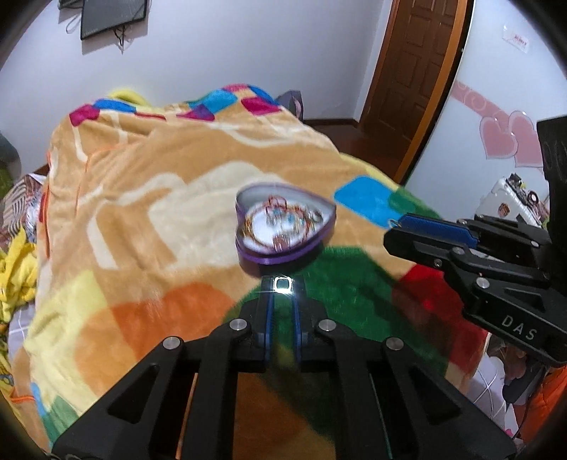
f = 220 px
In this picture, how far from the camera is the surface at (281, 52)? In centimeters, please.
117.2 cm
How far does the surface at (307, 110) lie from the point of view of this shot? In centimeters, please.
170.2 cm
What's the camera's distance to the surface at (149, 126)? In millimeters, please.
405 mm
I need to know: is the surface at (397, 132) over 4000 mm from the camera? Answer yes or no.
No
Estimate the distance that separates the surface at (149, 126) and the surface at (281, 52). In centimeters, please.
129.9 cm
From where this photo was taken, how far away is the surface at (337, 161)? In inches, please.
13.0 in
